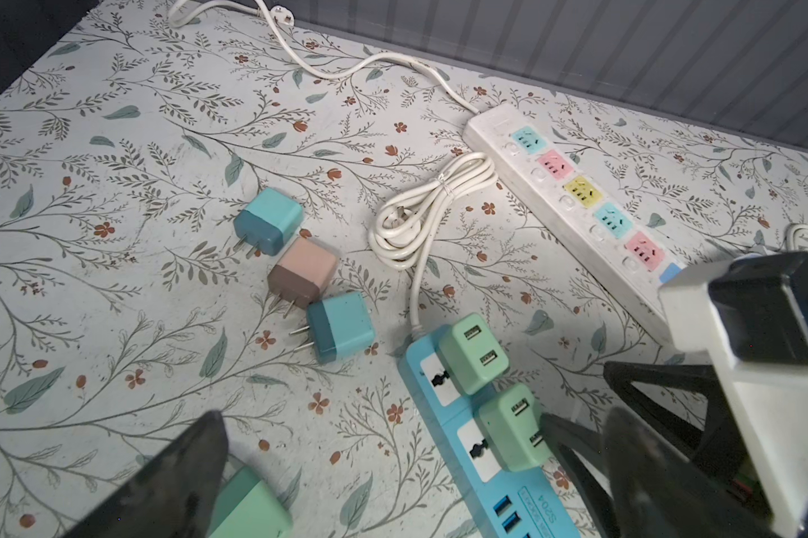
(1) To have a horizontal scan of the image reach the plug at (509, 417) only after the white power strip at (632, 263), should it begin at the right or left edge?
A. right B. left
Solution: A
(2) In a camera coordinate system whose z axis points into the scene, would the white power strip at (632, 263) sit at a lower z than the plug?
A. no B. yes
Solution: A
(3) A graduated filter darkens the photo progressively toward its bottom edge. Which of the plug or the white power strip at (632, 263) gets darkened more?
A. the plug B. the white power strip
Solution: A
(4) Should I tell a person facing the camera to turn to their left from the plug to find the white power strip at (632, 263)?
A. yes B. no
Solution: A
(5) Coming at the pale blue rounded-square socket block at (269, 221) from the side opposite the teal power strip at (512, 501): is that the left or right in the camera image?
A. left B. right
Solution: A
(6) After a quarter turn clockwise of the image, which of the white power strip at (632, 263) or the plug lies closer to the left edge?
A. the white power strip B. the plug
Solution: B
